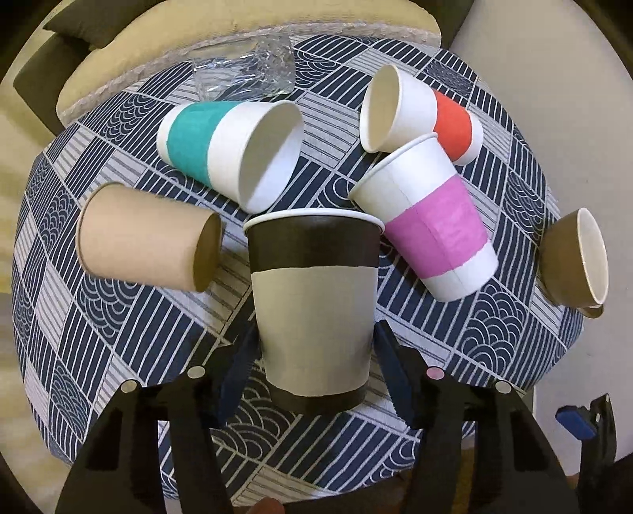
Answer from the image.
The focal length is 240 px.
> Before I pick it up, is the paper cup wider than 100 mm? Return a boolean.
False
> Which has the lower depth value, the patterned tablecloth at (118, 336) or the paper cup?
The paper cup
